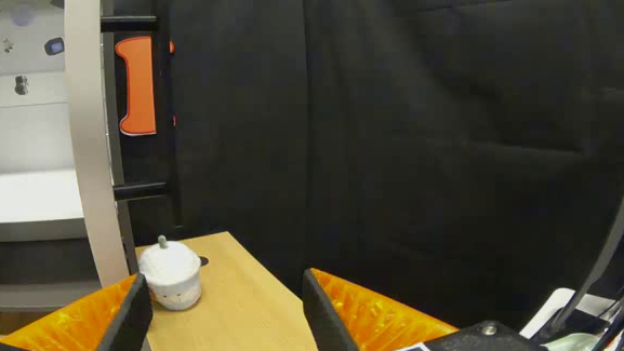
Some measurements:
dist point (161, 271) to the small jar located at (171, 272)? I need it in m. 0.018
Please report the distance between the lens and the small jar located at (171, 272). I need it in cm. 56.7
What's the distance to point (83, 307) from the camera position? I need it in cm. 9.7
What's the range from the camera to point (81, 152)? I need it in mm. 105
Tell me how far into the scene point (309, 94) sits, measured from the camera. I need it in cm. 108.4
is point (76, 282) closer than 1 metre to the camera yep
